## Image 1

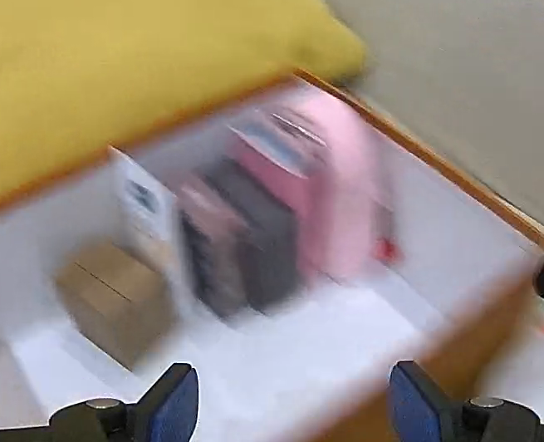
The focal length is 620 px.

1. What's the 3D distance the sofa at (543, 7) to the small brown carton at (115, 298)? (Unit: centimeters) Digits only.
38.1
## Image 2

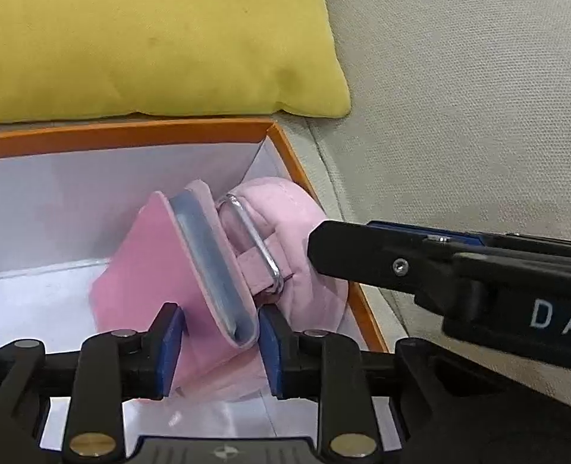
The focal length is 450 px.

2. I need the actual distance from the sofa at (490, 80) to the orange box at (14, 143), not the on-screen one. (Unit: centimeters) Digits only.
31.4
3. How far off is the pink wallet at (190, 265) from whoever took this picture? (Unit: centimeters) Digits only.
14.7
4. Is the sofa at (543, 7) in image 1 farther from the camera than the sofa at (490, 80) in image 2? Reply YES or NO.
YES
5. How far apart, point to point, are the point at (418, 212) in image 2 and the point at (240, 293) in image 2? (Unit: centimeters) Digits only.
23.4
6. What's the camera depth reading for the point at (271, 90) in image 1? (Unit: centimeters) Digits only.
39.0
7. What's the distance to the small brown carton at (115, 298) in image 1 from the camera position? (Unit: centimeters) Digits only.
35.0
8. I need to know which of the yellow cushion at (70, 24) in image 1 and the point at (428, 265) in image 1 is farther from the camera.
yellow cushion at (70, 24) in image 1
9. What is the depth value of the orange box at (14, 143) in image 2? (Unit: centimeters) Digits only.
13.8
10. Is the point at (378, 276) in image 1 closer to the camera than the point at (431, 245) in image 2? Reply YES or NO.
NO
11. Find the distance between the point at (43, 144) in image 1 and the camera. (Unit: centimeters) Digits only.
50.9
